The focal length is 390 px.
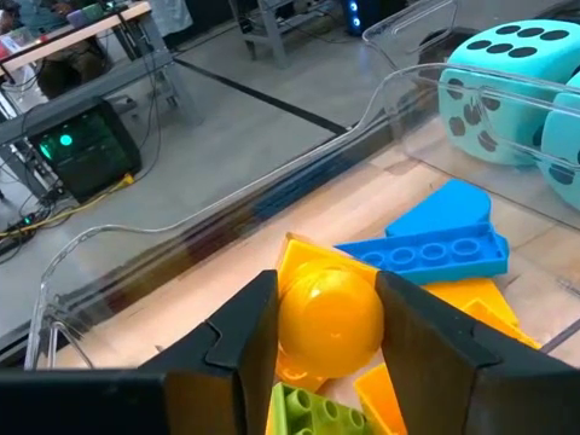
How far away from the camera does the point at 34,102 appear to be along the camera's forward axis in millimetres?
2930

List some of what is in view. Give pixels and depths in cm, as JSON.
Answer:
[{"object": "rounded yellow-orange block", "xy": [326, 317], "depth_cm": 9.3}, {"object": "blue plate", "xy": [424, 255], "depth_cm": 20.8}]

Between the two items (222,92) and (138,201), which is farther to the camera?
(222,92)

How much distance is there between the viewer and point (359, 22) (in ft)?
11.08

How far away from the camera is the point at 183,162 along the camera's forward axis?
261.9 cm

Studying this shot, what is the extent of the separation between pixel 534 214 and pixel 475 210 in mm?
67

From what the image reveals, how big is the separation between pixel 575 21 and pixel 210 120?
2.82m

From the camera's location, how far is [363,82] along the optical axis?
8.928 ft

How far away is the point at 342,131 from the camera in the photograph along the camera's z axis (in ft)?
7.48

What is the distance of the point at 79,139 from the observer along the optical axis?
2611 mm

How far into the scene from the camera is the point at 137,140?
318.0 cm

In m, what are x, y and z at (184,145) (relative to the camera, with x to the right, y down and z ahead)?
(-0.758, -0.515, 2.821)

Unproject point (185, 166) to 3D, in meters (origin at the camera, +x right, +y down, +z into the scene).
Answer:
(-0.683, -0.336, 2.574)

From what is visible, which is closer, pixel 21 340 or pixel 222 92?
pixel 21 340

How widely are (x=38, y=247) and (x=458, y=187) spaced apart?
2.73m

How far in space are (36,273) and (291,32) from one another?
3.05 meters

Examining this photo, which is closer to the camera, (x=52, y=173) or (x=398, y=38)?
(x=398, y=38)

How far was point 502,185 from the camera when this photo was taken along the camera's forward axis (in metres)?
0.29
